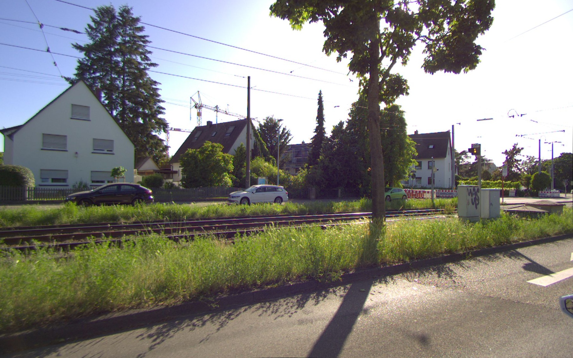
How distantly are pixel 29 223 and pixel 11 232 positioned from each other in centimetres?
87

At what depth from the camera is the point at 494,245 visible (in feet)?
22.7

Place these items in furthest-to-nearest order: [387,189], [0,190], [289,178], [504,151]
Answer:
[504,151]
[289,178]
[387,189]
[0,190]

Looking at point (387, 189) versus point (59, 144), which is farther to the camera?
point (387, 189)

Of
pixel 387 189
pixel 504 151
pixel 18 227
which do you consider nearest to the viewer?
pixel 18 227

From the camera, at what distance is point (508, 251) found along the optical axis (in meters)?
6.50

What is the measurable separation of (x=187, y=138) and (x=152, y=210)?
113 ft

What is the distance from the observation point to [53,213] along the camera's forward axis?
10.3 meters

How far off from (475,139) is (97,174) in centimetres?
2808

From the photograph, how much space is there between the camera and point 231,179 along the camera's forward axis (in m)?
30.4

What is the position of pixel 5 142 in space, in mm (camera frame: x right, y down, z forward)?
(-24468, -3243, 25374)

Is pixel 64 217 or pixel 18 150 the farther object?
pixel 18 150

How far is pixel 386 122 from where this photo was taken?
34.6 m

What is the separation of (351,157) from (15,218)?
89.8ft

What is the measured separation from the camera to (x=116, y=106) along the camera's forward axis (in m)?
43.1

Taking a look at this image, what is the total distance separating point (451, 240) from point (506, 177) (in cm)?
6571

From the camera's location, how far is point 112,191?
17.2 metres

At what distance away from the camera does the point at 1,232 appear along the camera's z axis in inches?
335

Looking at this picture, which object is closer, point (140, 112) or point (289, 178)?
point (289, 178)

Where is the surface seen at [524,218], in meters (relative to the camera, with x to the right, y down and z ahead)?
(7.33, 1.12, 9.12)

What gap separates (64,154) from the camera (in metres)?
24.3

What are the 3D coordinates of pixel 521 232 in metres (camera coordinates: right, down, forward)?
(6.36, 1.34, 8.03)

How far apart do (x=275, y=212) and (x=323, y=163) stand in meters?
17.8
